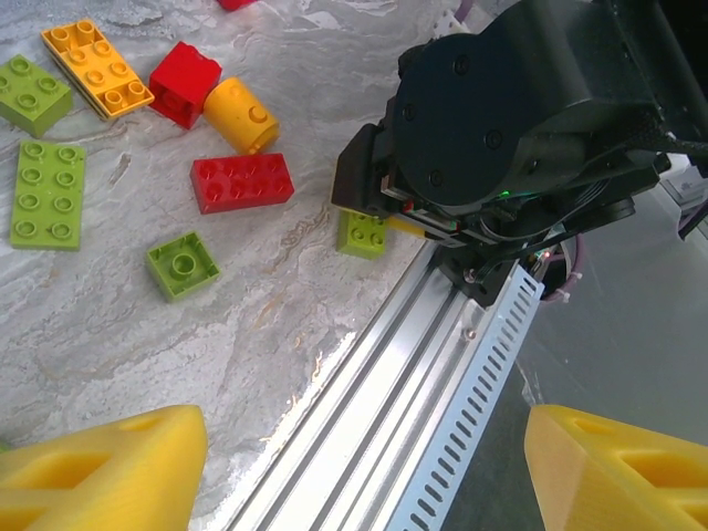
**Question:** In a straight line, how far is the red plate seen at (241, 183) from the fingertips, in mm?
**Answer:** Approx. 235 mm

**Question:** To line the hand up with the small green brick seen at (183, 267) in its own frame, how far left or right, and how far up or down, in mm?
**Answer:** Left 110 mm / down 42 mm

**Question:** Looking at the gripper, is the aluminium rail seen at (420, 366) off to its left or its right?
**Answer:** Right

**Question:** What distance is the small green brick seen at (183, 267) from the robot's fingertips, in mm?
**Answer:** Approx. 203 mm

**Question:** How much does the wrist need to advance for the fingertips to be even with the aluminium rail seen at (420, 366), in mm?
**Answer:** Approx. 206 mm

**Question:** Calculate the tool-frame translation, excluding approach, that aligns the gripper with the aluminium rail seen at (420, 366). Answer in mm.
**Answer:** Right 45 mm / down 147 mm

